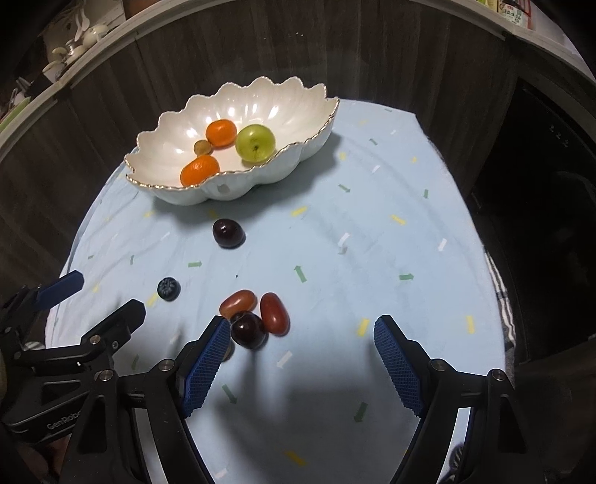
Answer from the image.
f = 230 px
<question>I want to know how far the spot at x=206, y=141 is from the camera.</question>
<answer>Approx. 27.2 cm</answer>
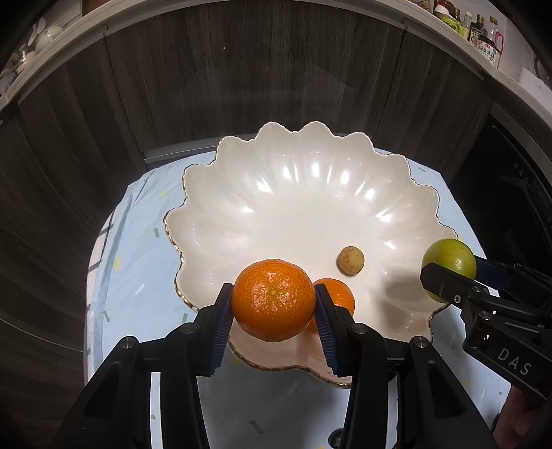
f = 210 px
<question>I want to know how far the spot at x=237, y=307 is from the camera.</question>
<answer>Approx. 9.8 cm</answer>
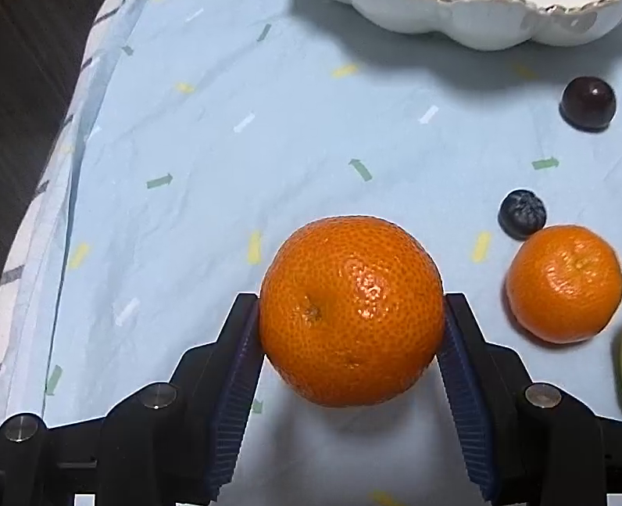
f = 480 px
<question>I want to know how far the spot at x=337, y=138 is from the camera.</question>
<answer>Approx. 23.0 cm</answer>
